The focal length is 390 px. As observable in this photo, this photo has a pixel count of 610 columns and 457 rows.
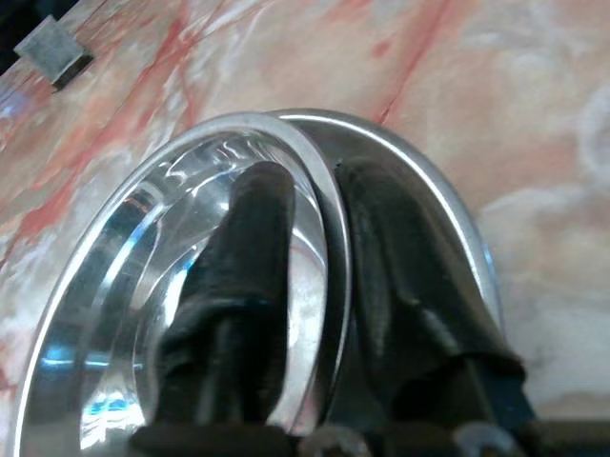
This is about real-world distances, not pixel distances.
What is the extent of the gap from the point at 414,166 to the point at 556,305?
2.66 inches

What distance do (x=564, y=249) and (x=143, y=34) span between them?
1.523ft

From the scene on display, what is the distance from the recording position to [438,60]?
19.8 centimetres

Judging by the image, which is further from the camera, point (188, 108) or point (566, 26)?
point (188, 108)

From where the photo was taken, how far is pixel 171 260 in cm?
17.4

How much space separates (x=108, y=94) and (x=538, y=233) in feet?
1.292

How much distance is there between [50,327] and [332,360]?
0.140 meters

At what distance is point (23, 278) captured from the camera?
26.8cm

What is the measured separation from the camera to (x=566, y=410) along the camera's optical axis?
0.105 m

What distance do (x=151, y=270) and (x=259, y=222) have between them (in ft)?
0.415

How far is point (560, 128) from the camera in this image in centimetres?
15.0

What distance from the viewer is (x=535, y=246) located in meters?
0.130

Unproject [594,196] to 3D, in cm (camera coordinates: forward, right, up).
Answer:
(13.1, 10.0, 1.0)

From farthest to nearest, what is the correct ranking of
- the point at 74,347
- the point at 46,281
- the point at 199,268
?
the point at 46,281 > the point at 74,347 > the point at 199,268

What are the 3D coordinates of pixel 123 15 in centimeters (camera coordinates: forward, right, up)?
(51.4, -24.0, 28.1)

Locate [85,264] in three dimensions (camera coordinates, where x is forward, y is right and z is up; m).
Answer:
(0.169, -0.095, -0.017)

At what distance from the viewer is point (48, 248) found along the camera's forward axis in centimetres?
27.4

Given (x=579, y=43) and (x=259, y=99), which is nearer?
(x=579, y=43)

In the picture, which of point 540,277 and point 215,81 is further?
point 215,81

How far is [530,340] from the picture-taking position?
116mm

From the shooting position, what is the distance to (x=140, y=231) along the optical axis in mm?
174

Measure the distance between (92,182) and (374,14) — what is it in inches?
9.32

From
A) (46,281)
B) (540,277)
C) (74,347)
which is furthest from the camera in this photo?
(46,281)
